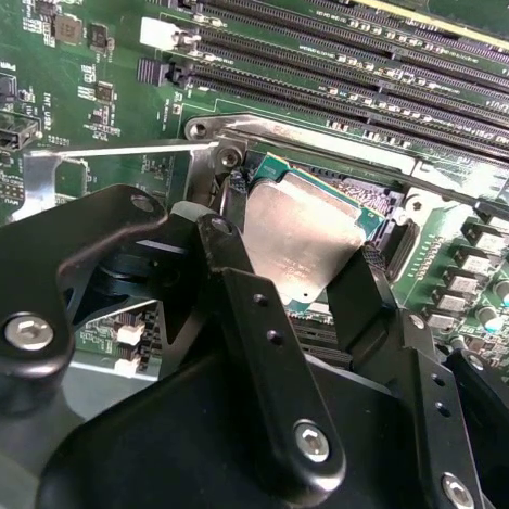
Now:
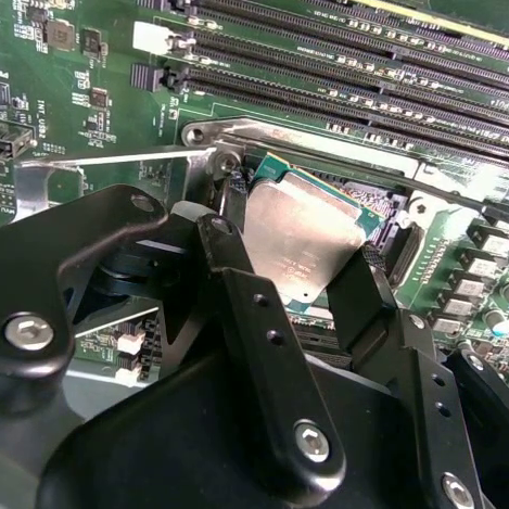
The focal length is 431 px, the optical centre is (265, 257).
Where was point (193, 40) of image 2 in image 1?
[198, 37]
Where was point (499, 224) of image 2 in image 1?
[493, 221]
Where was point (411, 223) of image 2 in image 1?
[407, 219]
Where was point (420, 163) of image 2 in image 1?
[417, 161]
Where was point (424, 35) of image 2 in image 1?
[423, 36]
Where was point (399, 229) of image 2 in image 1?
[396, 226]
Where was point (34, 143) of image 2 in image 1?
[39, 135]
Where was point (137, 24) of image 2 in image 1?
[144, 20]
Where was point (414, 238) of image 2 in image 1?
[409, 234]
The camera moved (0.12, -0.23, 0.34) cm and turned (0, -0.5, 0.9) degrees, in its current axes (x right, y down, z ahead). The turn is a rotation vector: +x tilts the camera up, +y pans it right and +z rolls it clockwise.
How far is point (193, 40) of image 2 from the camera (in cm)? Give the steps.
Same point in image 1: (198, 37)
Lens distortion: small
Corrected for the turn = (198, 37) rotated by (0, 0.5, -0.9) degrees = (198, 38)
Disparity in x = 198 - 193 = 5 px, too small to triangulate
Depth: about 12.3 cm
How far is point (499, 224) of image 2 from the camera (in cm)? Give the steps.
Same point in image 1: (493, 221)
Lens distortion: small
Corrected for the turn = (493, 221) rotated by (0, 0.5, -0.9) degrees = (497, 217)
Disparity in y = 217 - 224 = -7 px, too small to triangulate
Depth: about 15.6 cm
